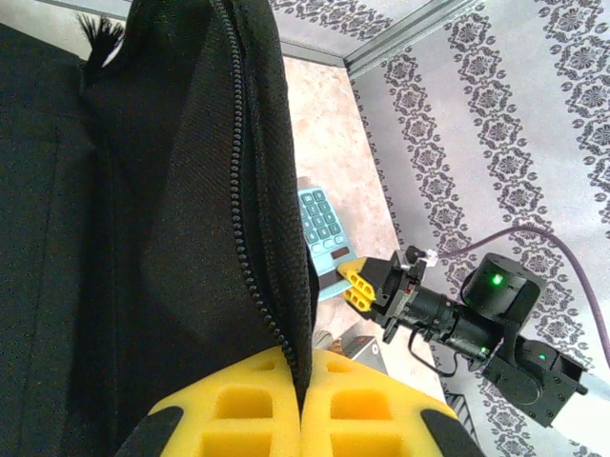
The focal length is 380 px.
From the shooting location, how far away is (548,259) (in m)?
0.630

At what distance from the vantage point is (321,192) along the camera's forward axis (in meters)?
0.531

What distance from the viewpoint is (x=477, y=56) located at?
0.639 metres

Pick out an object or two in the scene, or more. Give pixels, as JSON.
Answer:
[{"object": "backpack", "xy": [143, 238]}]

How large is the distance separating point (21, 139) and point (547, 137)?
0.687 metres

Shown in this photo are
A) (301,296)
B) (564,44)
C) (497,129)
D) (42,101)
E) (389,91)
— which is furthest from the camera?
(389,91)

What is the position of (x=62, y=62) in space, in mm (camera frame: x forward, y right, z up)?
(289, -184, 132)

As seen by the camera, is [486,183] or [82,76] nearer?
[82,76]

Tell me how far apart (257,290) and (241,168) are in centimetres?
3.1

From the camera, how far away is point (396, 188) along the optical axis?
30.81 inches

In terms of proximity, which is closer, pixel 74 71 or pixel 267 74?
pixel 267 74

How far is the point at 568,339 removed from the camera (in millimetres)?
633

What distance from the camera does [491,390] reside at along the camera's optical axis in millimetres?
737

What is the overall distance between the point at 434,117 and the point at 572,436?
53.9cm

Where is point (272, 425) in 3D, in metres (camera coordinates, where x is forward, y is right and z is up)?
(0.060, -0.004, -0.031)

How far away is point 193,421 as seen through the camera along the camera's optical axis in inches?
2.39

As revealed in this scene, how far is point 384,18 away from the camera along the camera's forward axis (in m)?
0.657

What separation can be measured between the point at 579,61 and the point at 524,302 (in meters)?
0.406
